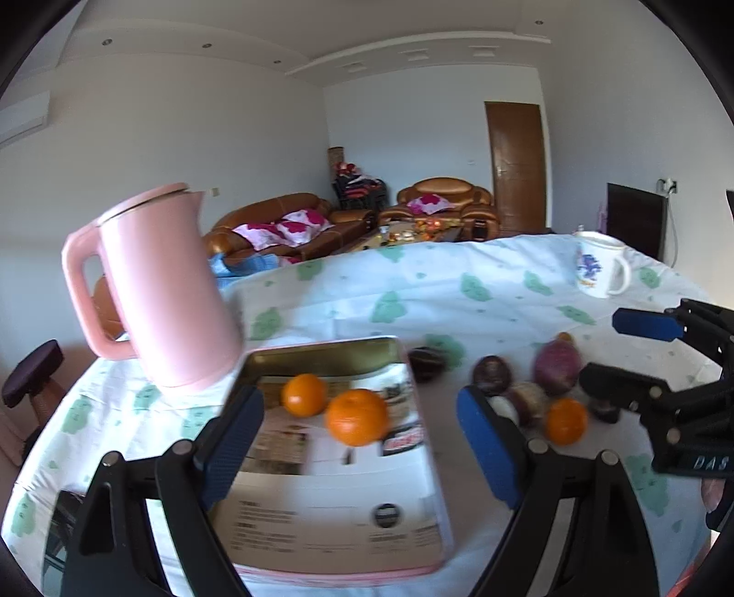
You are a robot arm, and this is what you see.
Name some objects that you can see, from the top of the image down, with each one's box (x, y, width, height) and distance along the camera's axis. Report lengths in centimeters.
1. brown wooden door: [485, 102, 61, 132], 305.8 cm
2. brown leather sofa: [379, 177, 121, 62], 333.2 cm
3. pink electric kettle: [62, 183, 180, 211], 26.5 cm
4. brown leather sofa: [204, 193, 172, 72], 316.1 cm
5. pink and white pillow: [406, 194, 48, 21], 327.4 cm
6. pink and white pillow: [282, 208, 51, 24], 298.9 cm
7. pink and white pillow: [276, 220, 44, 26], 261.2 cm
8. pink and white pillow: [233, 224, 63, 27], 228.9 cm
9. purple onion: [533, 339, 50, 58], 19.2 cm

